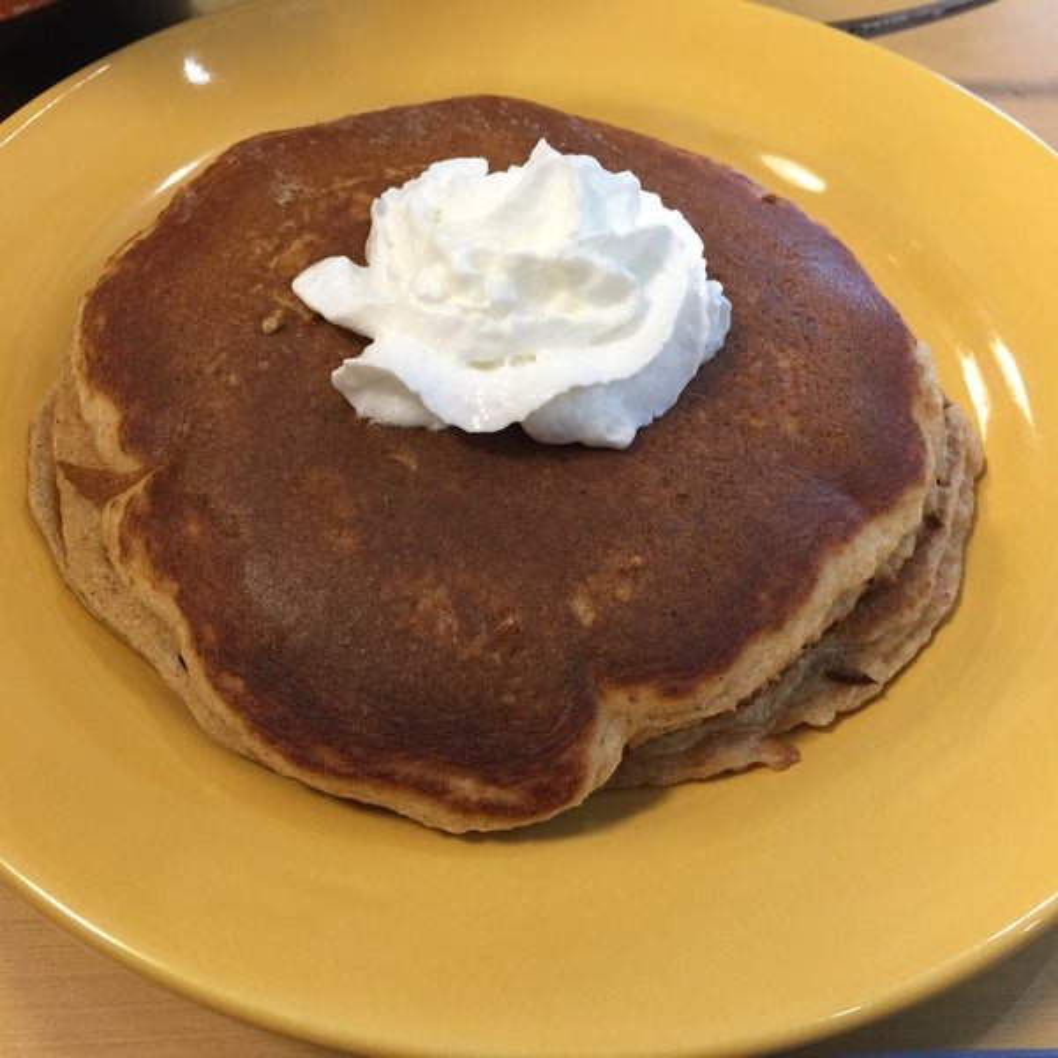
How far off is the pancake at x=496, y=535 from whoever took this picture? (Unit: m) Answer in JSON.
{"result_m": 0.303}
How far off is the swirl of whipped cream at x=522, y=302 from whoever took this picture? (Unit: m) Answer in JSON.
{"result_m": 0.312}
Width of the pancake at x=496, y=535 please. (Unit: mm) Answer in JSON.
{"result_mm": 173}
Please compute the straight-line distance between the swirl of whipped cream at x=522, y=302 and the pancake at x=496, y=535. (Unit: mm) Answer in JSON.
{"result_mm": 44}
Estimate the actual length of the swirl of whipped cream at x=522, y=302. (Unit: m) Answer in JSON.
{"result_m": 0.080}
